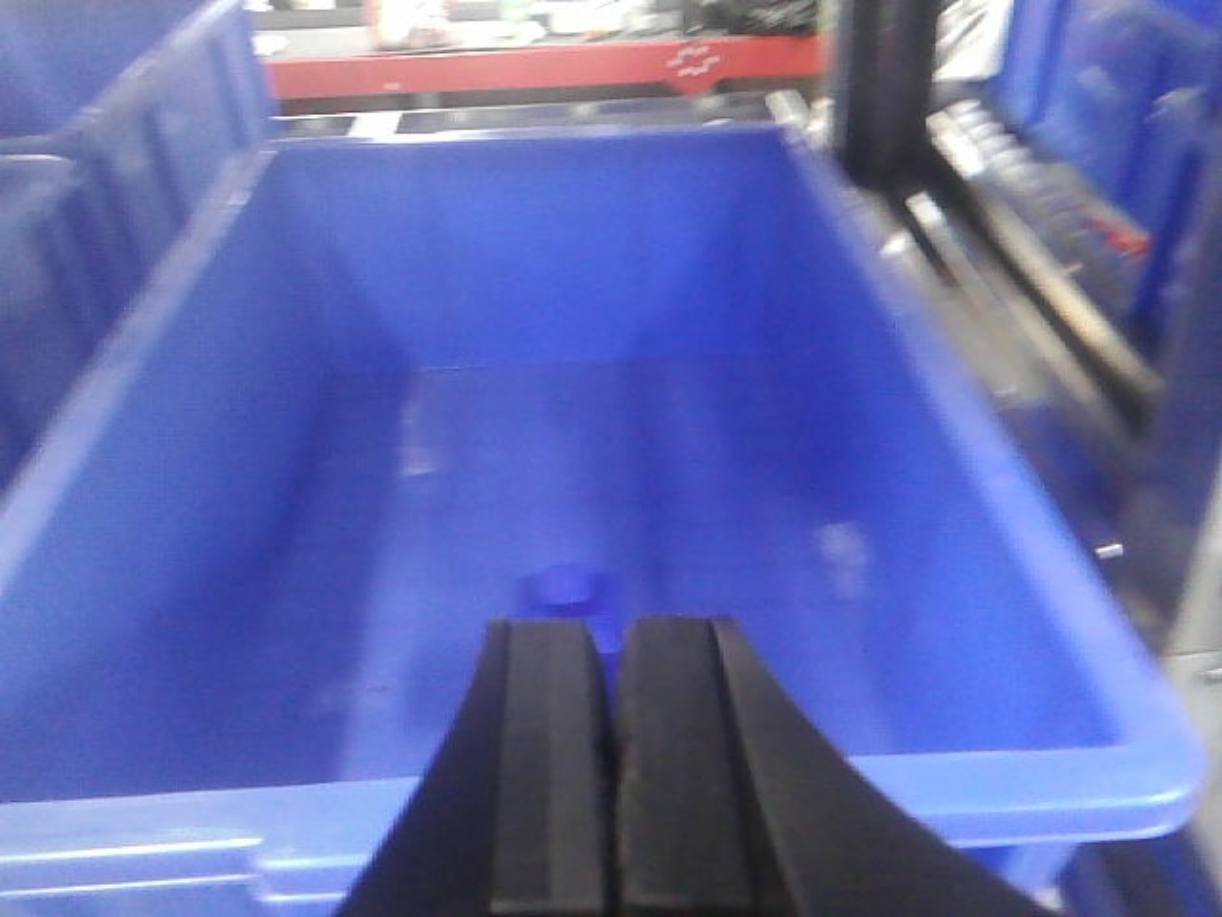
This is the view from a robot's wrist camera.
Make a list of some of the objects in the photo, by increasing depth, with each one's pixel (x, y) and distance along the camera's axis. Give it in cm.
1. blue plastic bin: [254, 564]; 50.0 cm
2. blue plastic bin: [58, 297]; 57.3 cm
3. blue plastic bin: [1125, 94]; 80.4 cm

